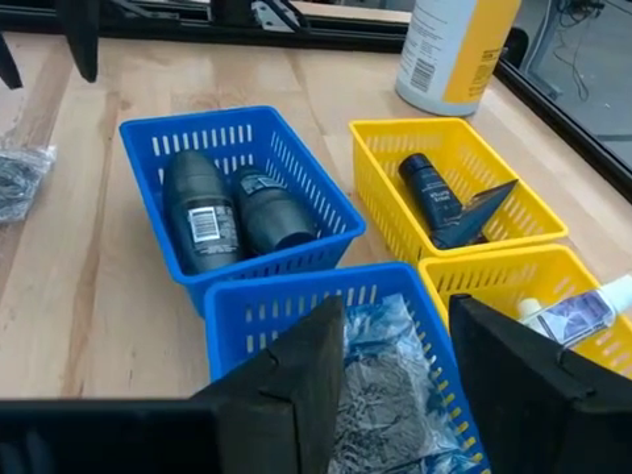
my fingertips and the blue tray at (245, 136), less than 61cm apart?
Yes.
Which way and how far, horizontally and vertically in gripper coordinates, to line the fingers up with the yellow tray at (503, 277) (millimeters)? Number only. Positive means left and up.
[-85, -66]
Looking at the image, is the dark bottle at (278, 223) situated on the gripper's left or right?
left
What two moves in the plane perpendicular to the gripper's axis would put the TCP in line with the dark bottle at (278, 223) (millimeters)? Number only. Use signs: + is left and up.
[60, -29]
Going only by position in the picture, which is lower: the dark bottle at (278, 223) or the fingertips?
The fingertips.
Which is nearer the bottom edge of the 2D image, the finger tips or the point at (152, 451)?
The point at (152, 451).
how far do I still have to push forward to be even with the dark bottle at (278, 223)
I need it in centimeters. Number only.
15.8
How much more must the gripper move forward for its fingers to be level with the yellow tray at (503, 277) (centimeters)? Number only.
15.6
